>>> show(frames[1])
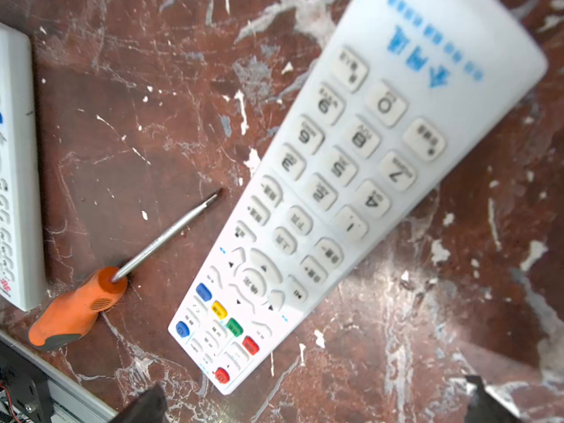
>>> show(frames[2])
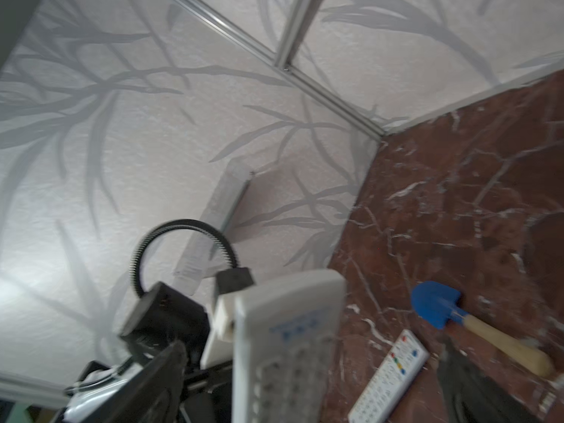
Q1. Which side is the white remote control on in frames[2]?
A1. Right

